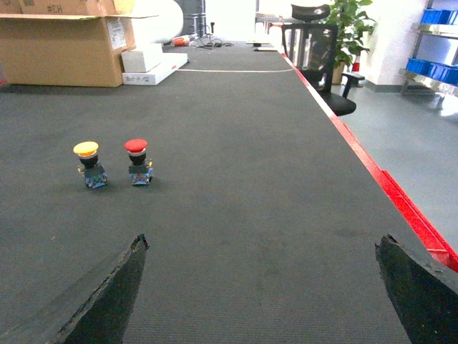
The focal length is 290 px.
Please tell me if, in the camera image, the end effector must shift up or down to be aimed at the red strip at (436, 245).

Down.

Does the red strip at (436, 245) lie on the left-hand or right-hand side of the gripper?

Right.

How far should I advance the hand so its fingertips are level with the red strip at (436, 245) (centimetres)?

23.2 cm.

